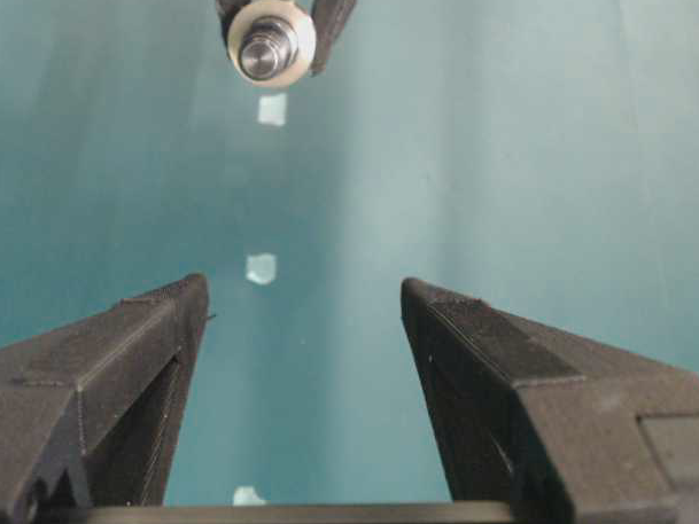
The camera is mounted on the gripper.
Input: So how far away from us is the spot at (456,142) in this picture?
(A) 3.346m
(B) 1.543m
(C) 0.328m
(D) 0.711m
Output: C
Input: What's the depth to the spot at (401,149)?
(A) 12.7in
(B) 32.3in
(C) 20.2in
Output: A
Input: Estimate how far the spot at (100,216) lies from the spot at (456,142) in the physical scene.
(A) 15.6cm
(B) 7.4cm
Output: A
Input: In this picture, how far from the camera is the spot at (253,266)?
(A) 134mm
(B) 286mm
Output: B
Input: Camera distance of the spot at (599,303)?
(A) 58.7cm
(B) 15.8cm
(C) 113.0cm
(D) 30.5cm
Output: D
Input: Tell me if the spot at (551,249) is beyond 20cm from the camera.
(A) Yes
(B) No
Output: A
